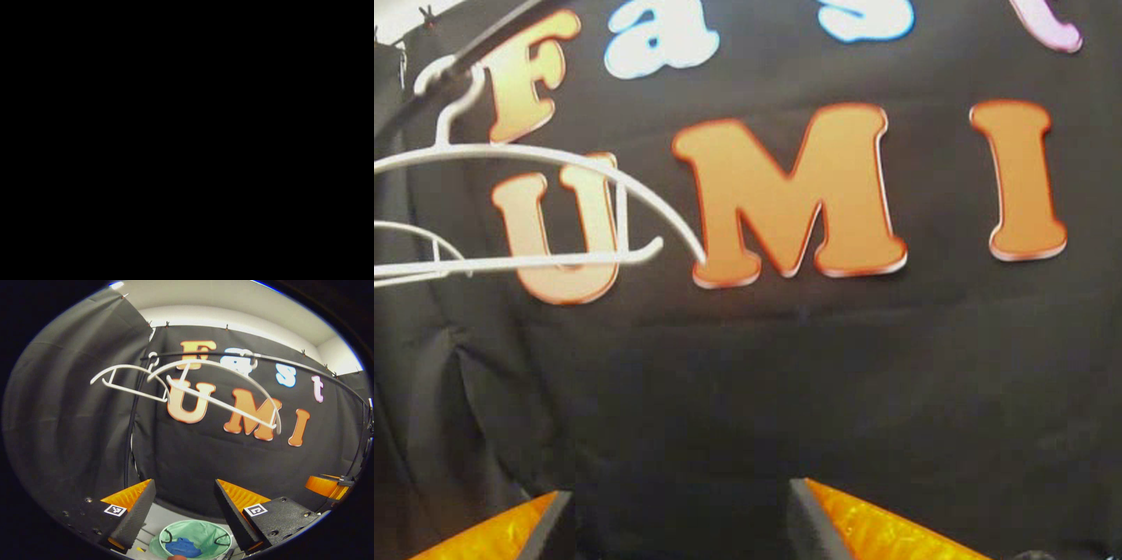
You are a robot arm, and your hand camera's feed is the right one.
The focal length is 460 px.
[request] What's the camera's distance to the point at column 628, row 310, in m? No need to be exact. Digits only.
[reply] 0.85
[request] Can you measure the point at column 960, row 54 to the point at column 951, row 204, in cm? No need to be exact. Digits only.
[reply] 34
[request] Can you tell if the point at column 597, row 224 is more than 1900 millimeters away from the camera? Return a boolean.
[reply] False
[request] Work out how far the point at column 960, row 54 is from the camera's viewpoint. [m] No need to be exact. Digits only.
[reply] 0.68
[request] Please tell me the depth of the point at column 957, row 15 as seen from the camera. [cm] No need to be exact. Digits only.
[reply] 68
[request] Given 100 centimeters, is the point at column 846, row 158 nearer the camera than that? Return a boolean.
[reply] True
